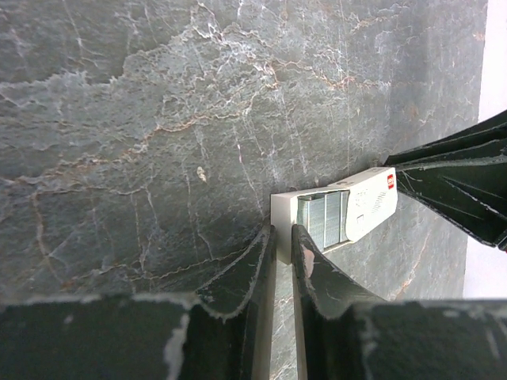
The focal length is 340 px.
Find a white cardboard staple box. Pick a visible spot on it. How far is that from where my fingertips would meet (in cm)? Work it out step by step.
Where the fingertips would meet: at (282, 233), depth: about 14.9 cm
White cardboard staple box: at (341, 210), depth: about 16.7 cm
Forward = object depth - fingertip depth = 16.7 - 14.9 = 1.8 cm
Right of the fingertips: about 2.8 cm
Down from the fingertips: about -0.9 cm
Total distance = sqrt(forward^2 + right^2 + down^2) = sqrt(1.8^2 + 2.8^2 + (-0.9)^2) = 3.4 cm
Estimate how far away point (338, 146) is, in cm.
19.3
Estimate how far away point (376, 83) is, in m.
0.222
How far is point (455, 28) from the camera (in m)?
0.347
